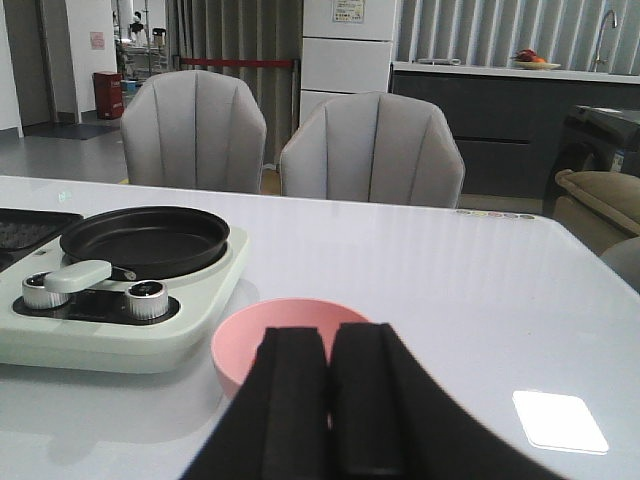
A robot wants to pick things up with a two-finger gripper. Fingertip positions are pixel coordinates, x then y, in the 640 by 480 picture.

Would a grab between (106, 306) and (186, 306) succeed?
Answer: Yes

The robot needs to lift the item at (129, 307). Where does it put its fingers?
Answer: [[110, 310], [181, 302]]

